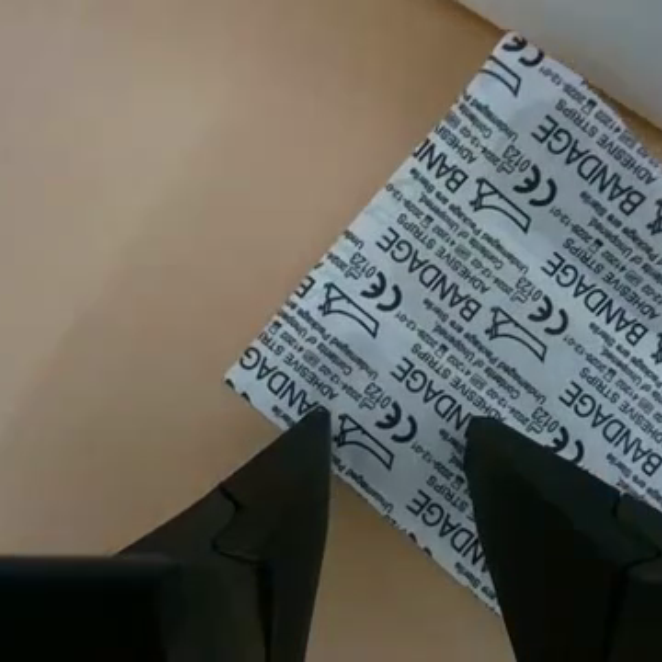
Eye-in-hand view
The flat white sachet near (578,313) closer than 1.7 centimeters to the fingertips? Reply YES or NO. NO
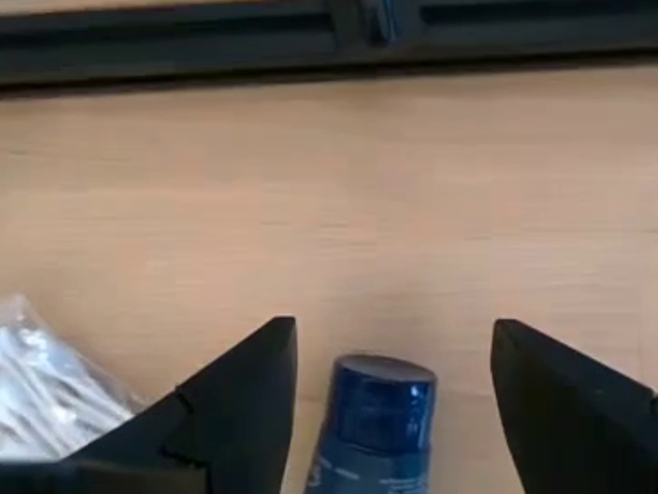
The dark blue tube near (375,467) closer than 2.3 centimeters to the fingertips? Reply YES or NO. NO
